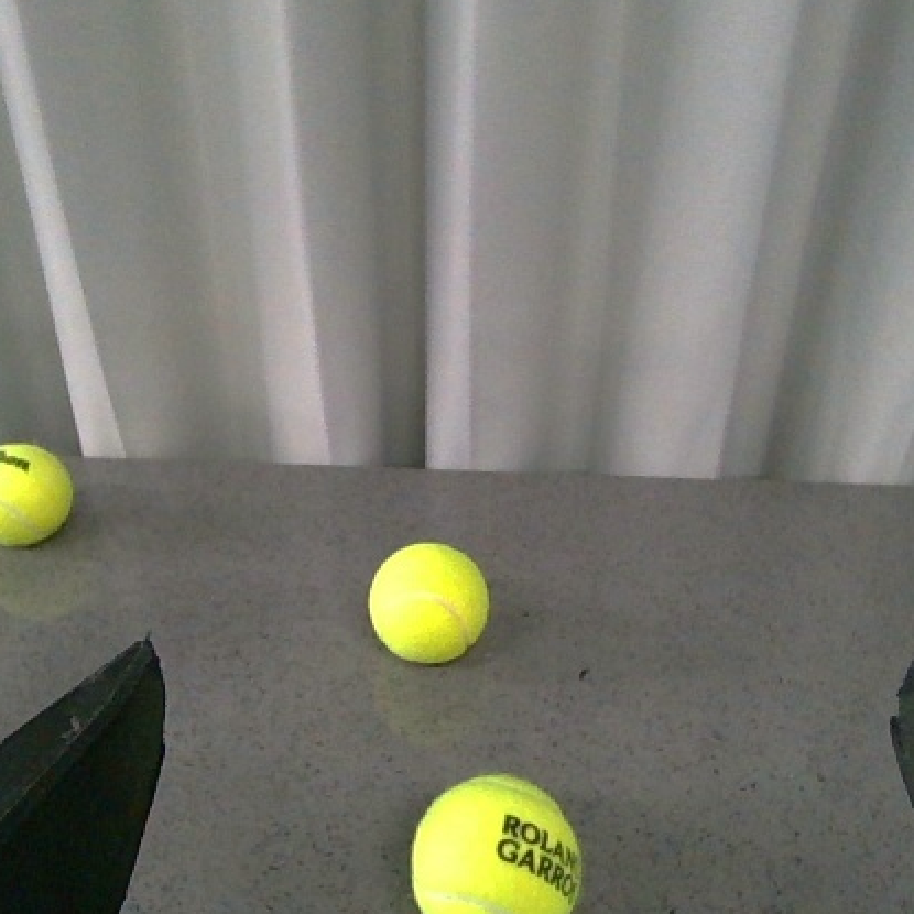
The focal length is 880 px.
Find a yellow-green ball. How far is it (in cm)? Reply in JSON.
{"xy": [498, 871], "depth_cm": 31.9}
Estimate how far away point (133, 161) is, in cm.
60.7
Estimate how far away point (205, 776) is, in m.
0.43
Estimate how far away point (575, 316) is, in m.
0.66
